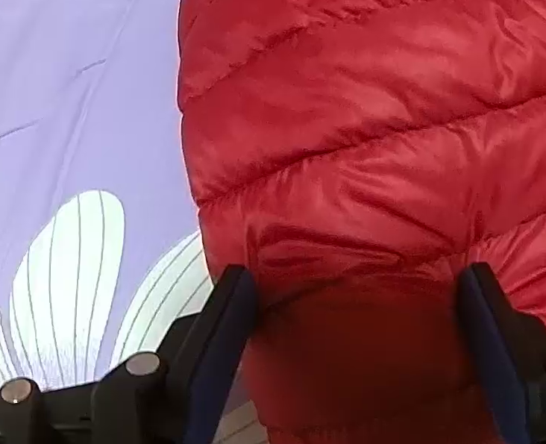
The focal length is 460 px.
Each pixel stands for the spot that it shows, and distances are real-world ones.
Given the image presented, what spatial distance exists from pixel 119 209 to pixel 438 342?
141mm

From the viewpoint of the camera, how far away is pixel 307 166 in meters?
0.11

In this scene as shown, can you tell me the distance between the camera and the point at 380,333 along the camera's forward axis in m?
0.11

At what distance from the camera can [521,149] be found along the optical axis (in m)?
0.10

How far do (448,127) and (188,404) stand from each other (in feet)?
0.28

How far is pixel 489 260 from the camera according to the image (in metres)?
0.11

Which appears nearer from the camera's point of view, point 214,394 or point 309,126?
point 214,394

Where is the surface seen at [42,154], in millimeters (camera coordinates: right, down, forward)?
(-115, -29, 205)

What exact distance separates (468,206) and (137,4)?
234 millimetres

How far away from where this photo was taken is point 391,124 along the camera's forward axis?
0.344ft

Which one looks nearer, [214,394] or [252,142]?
[214,394]

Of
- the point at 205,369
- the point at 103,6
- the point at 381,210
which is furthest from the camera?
the point at 103,6

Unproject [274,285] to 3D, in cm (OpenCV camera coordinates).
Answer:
(0.0, 1.6, 11.8)

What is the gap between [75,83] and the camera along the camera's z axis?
223 millimetres

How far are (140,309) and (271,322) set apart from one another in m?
0.07

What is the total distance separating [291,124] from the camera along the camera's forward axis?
11.3cm

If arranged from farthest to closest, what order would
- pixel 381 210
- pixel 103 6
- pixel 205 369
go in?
1. pixel 103 6
2. pixel 381 210
3. pixel 205 369

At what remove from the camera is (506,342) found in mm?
78

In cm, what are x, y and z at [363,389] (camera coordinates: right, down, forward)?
(2.1, 4.2, 10.6)

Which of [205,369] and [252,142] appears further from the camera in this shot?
[252,142]

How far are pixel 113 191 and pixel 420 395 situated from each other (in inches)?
5.94

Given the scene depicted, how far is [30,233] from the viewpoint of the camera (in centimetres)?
18.7

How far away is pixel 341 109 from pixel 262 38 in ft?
0.10
